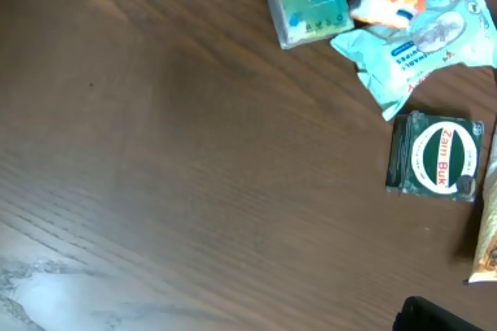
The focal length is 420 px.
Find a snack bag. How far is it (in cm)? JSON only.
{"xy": [452, 36], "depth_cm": 30.5}
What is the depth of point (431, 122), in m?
0.321
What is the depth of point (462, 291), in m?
0.354
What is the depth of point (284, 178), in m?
0.332
